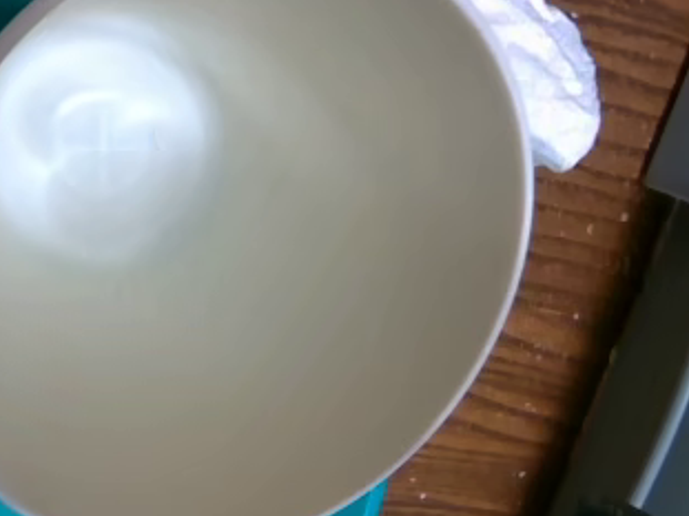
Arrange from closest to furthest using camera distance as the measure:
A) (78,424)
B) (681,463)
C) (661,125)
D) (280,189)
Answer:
(78,424) < (280,189) < (681,463) < (661,125)

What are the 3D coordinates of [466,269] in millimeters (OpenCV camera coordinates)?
(16, 2, 104)

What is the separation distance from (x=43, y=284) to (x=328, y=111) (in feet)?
0.182

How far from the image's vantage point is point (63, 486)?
0.266ft

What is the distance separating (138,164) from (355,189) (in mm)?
42

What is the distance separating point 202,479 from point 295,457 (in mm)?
14

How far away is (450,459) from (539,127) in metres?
0.144

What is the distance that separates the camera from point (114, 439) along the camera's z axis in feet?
0.317

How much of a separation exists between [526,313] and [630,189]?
0.051 metres

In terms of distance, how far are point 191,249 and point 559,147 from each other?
0.219 ft

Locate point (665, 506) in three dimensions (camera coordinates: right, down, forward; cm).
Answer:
(9.2, 7.2, 22.5)

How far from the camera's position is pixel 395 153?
108 millimetres

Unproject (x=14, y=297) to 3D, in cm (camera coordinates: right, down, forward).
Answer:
(-5.1, 0.6, 10.6)

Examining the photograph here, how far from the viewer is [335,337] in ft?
0.371

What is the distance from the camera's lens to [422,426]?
0.336 ft

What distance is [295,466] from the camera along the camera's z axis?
101mm

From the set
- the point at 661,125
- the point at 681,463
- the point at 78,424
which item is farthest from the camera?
the point at 661,125

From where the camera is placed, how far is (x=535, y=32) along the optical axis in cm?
12.9

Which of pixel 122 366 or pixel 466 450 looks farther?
pixel 466 450

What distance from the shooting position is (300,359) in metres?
0.114

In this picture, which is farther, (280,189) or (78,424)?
(280,189)

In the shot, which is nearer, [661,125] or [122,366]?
[122,366]

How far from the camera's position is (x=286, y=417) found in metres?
0.107
